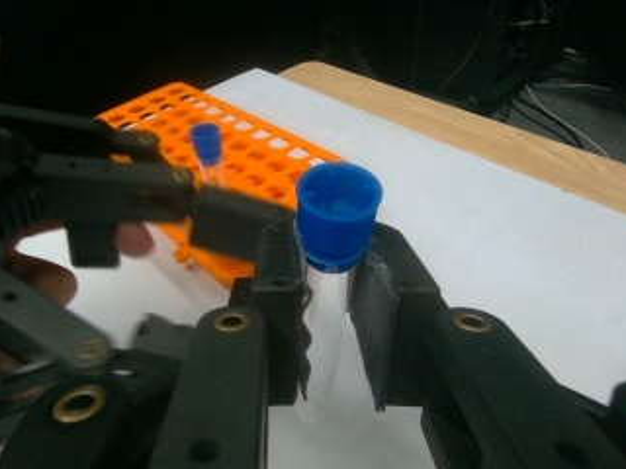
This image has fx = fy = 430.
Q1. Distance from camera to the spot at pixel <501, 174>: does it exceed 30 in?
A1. no

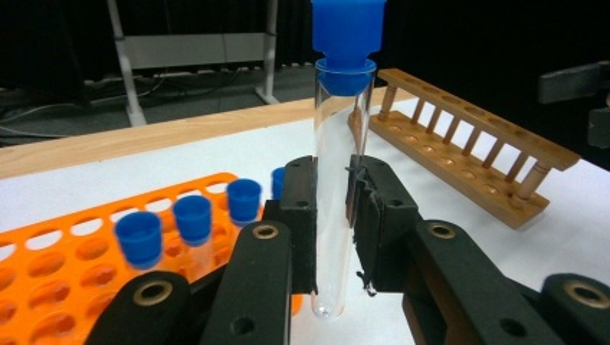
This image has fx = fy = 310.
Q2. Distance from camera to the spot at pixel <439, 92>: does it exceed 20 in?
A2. no

